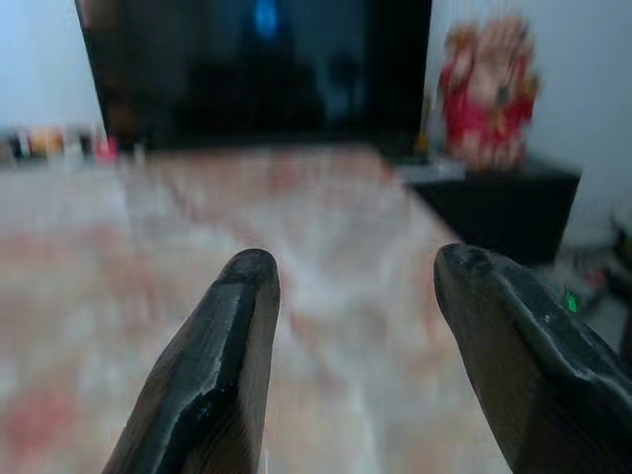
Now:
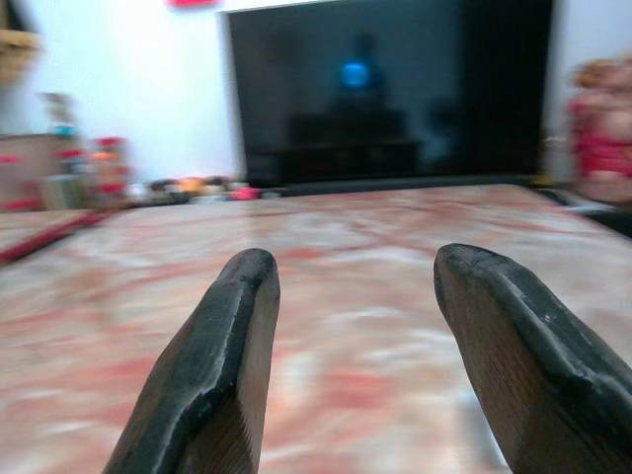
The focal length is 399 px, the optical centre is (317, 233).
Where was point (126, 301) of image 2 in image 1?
out of view
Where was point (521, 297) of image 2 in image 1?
on the gripper
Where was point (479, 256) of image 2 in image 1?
on the gripper
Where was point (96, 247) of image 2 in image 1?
out of view
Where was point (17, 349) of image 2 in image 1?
out of view
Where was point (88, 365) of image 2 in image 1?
out of view
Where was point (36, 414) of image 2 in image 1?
out of view
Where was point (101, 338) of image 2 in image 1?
out of view
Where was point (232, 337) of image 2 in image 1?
on the gripper
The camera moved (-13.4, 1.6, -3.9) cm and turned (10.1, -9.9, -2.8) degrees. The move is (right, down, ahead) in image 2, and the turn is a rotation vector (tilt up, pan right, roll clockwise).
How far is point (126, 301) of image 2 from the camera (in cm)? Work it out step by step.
In image 1: out of view, so can't triangulate
Estimated depth ≈ 46.6 cm
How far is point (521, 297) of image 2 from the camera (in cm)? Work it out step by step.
In image 1: it moves with the camera, so can't triangulate
Estimated depth ≈ 6.9 cm
